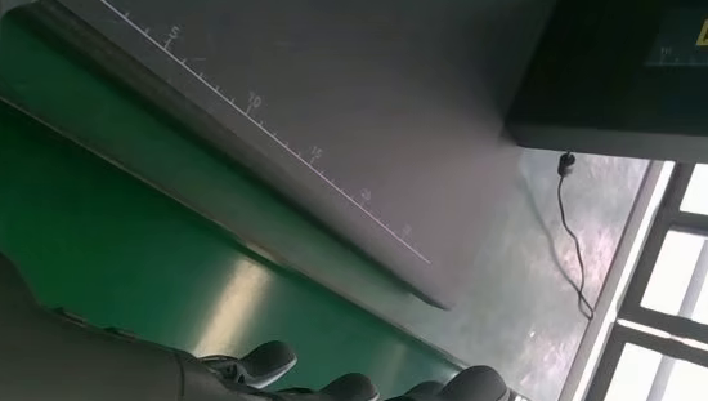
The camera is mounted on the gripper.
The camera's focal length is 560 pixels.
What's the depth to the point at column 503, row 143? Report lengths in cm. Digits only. 45
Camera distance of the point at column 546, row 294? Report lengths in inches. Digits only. 24
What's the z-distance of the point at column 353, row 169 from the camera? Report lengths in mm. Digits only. 338
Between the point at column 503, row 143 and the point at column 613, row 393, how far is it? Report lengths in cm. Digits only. 233
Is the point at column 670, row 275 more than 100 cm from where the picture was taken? Yes.
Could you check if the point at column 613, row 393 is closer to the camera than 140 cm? No.
